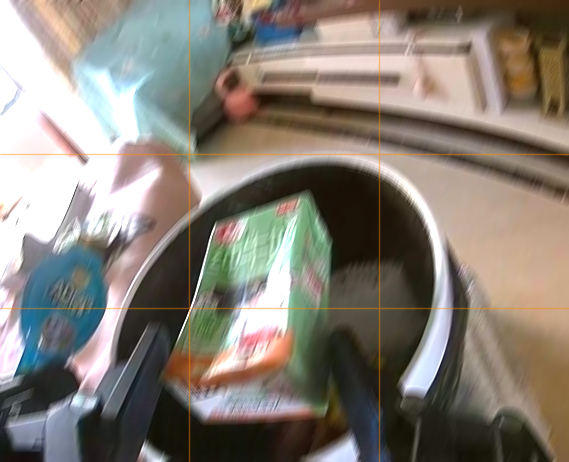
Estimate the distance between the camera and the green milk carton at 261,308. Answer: 10.4cm
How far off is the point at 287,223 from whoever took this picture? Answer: 13.2cm
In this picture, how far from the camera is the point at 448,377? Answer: 13.3cm
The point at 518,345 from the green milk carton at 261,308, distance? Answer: 62.2cm
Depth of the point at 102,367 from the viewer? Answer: 21.3cm
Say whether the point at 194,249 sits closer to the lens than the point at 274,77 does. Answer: yes
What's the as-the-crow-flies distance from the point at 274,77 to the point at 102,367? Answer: 139.3cm
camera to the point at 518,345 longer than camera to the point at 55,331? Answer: yes
